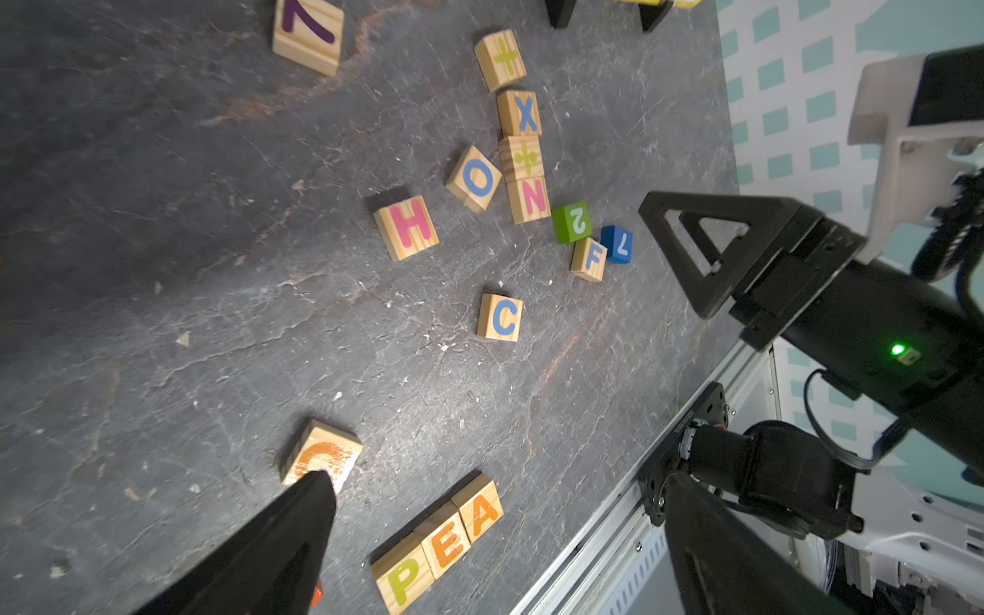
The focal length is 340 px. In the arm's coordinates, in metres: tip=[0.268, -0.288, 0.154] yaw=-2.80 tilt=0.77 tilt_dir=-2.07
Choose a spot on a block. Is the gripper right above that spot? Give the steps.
Block: at (405, 223)
Going straight down, the gripper lands at: (360, 391)
Error right in the picture ≈ 0.020 m
Error up in the picture ≈ 0.096 m
Picture right, in the arm's axes = (cos(yaw), sin(yaw)) = (cos(-2.80), sin(-2.80)) = (-0.942, -0.335)
Picture up, in the arm's axes = (-sin(yaw), cos(yaw)) = (0.335, -0.942)
Move = error right × picture right + error up × picture up = 0.020 × (-0.942, -0.335) + 0.096 × (0.335, -0.942) = (0.013, -0.097) m
Goal = tip + move = (0.268, -0.288) + (0.013, -0.097) = (0.281, -0.385) m
Distance to move = √(0.013² + (-0.097)²) = 0.098 m
Lined up (within 0.02 m)? 0.098 ≥ 0.02, so no
